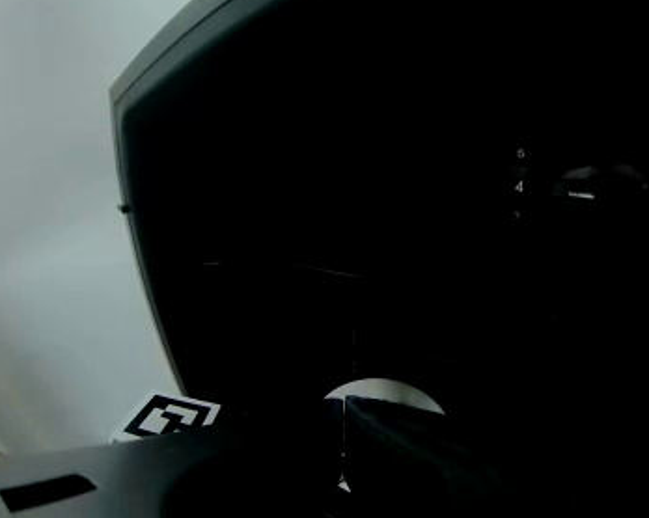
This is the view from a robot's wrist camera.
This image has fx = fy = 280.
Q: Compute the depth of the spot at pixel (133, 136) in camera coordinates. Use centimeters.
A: 20.4 centimeters
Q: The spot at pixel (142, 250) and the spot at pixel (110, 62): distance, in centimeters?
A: 33.9 centimeters
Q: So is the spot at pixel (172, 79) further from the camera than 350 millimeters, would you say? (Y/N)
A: N
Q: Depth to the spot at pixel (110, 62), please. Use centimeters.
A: 31.8 centimeters
